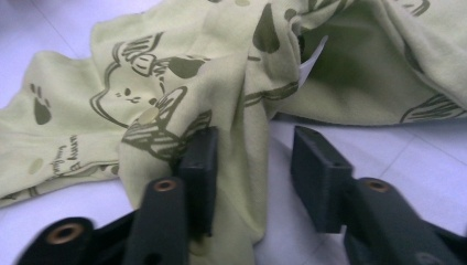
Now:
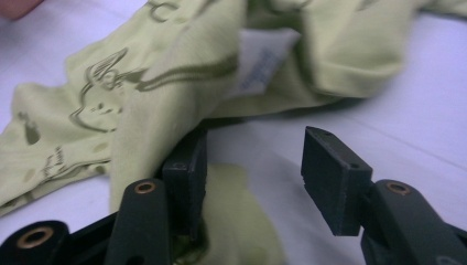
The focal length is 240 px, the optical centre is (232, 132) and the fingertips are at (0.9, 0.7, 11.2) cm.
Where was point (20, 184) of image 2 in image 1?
[24, 176]
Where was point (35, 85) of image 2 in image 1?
[57, 55]
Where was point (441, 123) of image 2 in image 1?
out of view
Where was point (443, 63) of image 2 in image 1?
out of view
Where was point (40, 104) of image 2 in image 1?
[59, 79]
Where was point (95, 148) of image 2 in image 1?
[117, 146]
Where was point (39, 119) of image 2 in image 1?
[54, 98]
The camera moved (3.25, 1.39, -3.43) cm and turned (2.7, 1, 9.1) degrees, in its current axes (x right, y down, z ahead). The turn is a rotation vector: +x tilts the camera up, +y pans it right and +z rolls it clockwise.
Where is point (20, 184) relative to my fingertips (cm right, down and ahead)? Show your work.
Match in image 1: (24, 176)
Lens distortion: small
With the camera's turn undone = (24, 176) rotated by (-2.7, -1, -9.1) degrees = (25, 222)
Disparity in y = 222 - 184 = 38 px
Pixels from centre = 222 - 132 = 90 px
Depth = (focal length × move down - pixels from centre × move ahead) / disparity = (240 × 1.39 - 90 × (-3.43)) / 38 = (333.6 - (-308.7)) / 38 = 642.3 / 38 = 16.9 cm
Right of the camera ≈ -15.1 cm
Down from the camera ≈ 3.8 cm
Offset = (right, down, depth) - fingertips = (-15.1, 3.8, 16.9) - (0.9, 0.7, 11.2) = (-16.0, 3.1, 5.7) cm
Between the fingers? no
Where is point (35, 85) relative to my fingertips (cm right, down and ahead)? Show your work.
Match in image 1: (57, 55)
Lens distortion: small
With the camera's turn undone = (57, 55) rotated by (-2.7, -1, -9.1) degrees = (43, 95)
Disparity in y = 95 - 85 = 10 px
Pixels from centre = 95 - 132 = -37 px
Depth = (focal length × move down - pixels from centre × move ahead) / disparity = (240 × 1.39 - (-37) × (-3.43)) / 10 = (333.6 - 126.91) / 10 = 206.69 / 10 = 20.7 cm
Right of the camera ≈ -17.2 cm
Down from the camera ≈ -4.0 cm
Offset = (right, down, depth) - fingertips = (-17.2, -4.0, 20.7) - (0.9, 0.7, 11.2) = (-18.1, -4.7, 9.5) cm
Between the fingers? no
